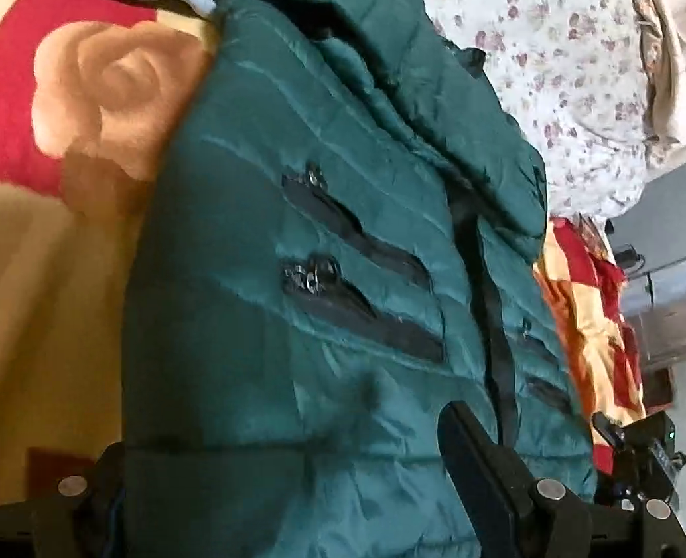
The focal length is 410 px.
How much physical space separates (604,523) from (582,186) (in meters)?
0.900

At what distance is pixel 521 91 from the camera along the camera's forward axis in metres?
0.579

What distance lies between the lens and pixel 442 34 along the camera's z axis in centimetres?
46.1

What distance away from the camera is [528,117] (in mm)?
615

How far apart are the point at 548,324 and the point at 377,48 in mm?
344

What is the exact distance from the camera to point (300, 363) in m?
0.127

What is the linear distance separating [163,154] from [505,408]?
0.252m

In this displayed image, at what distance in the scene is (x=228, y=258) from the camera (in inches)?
4.74

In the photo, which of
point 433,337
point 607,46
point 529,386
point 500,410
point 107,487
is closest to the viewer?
point 107,487

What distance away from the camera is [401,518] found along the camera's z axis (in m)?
0.138

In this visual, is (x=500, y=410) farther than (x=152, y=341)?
Yes

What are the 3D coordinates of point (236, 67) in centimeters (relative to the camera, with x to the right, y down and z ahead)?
(-4.1, -8.7, 14.6)

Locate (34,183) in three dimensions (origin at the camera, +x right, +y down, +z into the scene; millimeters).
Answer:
(-106, -36, 110)

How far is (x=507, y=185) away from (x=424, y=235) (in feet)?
0.507

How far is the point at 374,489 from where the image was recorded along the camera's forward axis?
0.428 feet

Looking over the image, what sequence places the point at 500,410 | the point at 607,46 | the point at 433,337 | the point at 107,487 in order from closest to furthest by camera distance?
the point at 107,487, the point at 433,337, the point at 500,410, the point at 607,46

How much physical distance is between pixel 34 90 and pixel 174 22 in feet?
0.372

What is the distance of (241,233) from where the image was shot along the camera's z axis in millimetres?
126

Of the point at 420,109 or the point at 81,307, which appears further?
the point at 420,109

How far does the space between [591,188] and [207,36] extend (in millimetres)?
884

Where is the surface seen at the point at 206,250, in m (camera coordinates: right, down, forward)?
(-0.040, -0.009, 0.116)

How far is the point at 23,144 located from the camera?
109 millimetres

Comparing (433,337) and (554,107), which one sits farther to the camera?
(554,107)
